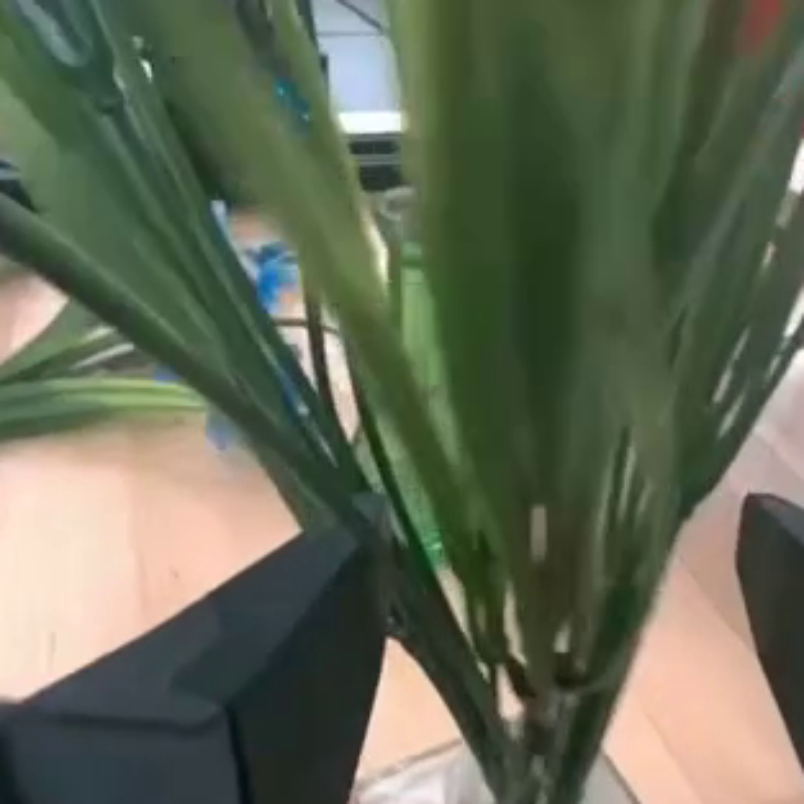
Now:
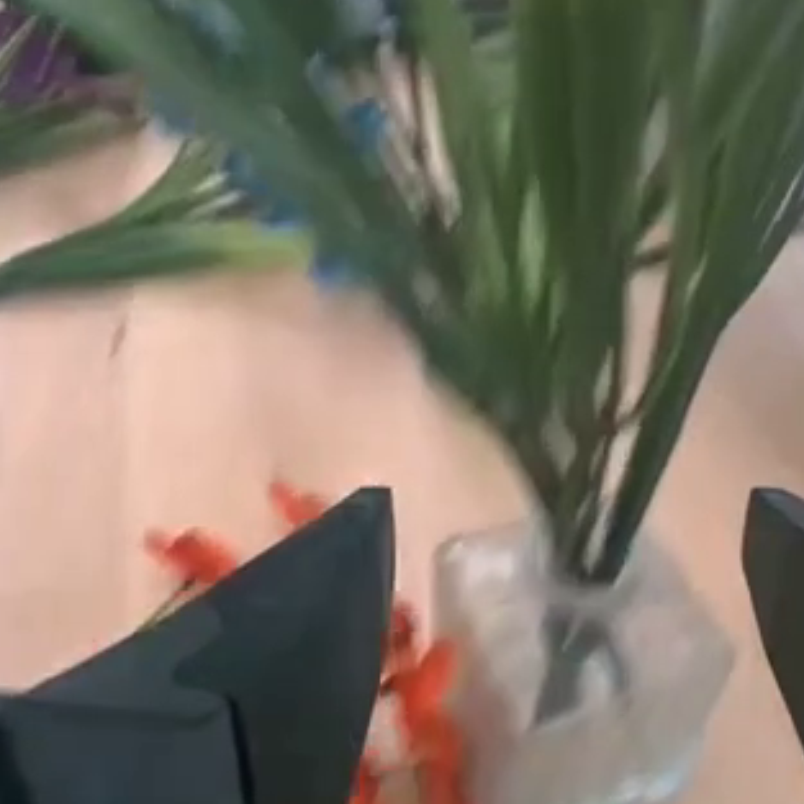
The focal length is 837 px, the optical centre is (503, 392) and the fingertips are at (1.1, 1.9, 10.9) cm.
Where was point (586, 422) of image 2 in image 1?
[535, 668]
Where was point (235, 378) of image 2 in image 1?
[116, 554]
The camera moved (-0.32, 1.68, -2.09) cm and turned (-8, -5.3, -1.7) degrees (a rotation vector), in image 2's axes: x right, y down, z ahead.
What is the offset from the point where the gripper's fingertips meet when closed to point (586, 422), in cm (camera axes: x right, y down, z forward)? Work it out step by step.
Match in image 1: (535, 668)
Lens distortion: small
Without the rotation = (535, 668) rotated by (8, 5.3, 1.7) degrees = (604, 547)
Parallax in y = 547 - 422 = 125 px
Pixels from centre = 547 - 392 = 155 px
Depth = (focal length * move down - pixels from centre * move ahead) / parallax = (837 * 1.68 - 155 * (-2.09)) / 125 = (1406.16 - (-323.95)) / 125 = 1730.11 / 125 = 13.8 cm
Right of the camera = (x - centre x) * depth / focal length = (586 - 503) * 13.8 / 837 = 1.4 cm
Down from the camera = (y - centre y) * depth / focal length = (422 - 392) * 13.8 / 837 = 0.5 cm
From the fingertips = (right, down, depth) - fingertips = (1.4, 0.5, 13.8) - (1.1, 1.9, 10.9) = (0.3, -1.4, 2.9) cm
If I closed now, would that point be between the fingertips? no
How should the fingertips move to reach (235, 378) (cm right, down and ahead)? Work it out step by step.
Match in image 1: (116, 554)
Lens distortion: small
Without the rotation = (116, 554) rotated by (8, 5.3, 1.7) degrees = (209, 422)
Parallax in y = 422 - 378 = 44 px
Pixels from centre = 422 - 392 = 30 px
Depth = (focal length * move down - pixels from centre * move ahead) / parallax = (837 * 1.68 - 30 * (-2.09)) / 44 = (1406.16 - (-62.7)) / 44 = 1468.86 / 44 = 33.4 cm
Right of the camera = (x - centre x) * depth / focal length = (235 - 503) * 33.4 / 837 = -10.7 cm
Down from the camera = (y - centre y) * depth / focal length = (378 - 392) * 33.4 / 837 = -0.6 cm
From the fingertips = (right, down, depth) - fingertips = (-10.7, -0.6, 33.4) - (1.1, 1.9, 10.9) = (-11.8, -2.5, 22.5) cm
If I closed now, would that point be between the fingertips? no
